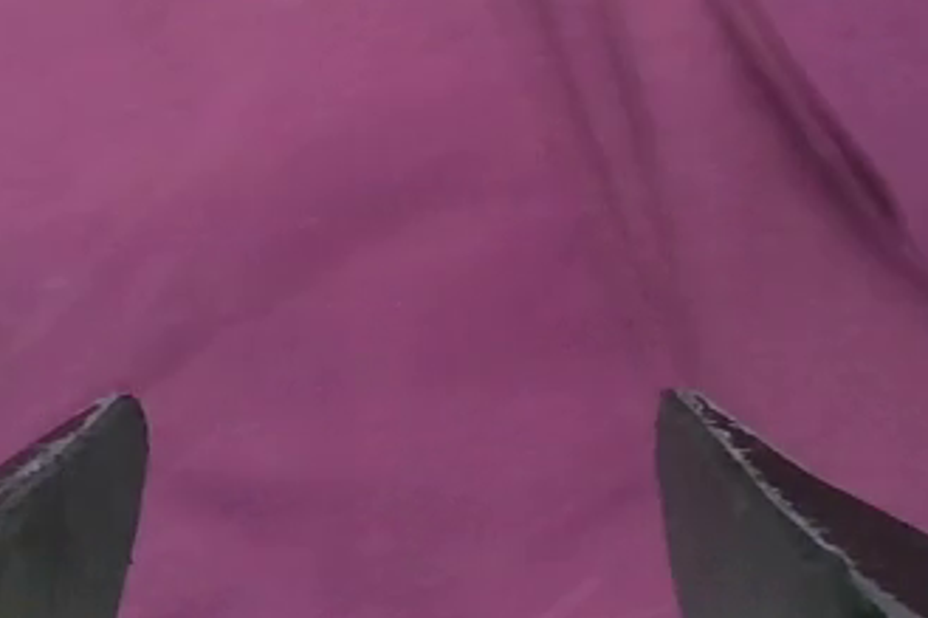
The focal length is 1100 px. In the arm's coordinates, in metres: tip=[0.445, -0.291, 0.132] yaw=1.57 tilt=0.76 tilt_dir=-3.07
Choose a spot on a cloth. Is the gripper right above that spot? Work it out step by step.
Cloth: at (399, 7)
Going straight down, the gripper lands at: (453, 295)
Gap right in the picture ≈ -0.012 m
Gap up in the picture ≈ 0.064 m
Picture right, in the arm's axes = (cos(yaw), sin(yaw)) = (cos(1.57), sin(1.57)) = (0.001, 1.000)
Picture up, in the arm's axes = (-sin(yaw), cos(yaw)) = (-1.000, 0.001)
Move = gap right · picture right + gap up · picture up = -0.012 · (0.001, 1.000) + 0.064 · (-1.000, 0.001) = (-0.064, -0.012) m
Goal = tip + move = (0.445, -0.291) + (-0.064, -0.012) = (0.381, -0.303) m
Length of the move = √((-0.064)² + (-0.012)²) = 0.065 m
Lined up (within 0.02 m)? 0.065 ≥ 0.02, so no
